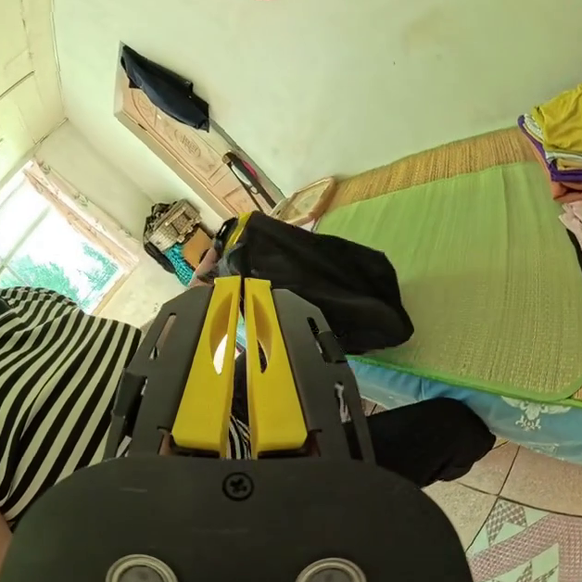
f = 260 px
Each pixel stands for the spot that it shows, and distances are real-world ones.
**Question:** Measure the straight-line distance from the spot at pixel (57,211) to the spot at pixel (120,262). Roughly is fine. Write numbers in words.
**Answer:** One hundred twenty-eight centimetres.

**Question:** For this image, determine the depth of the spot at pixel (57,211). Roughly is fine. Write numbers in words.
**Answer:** Two hundred sixty-eight centimetres.

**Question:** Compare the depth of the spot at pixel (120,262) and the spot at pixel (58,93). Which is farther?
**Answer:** The spot at pixel (120,262).

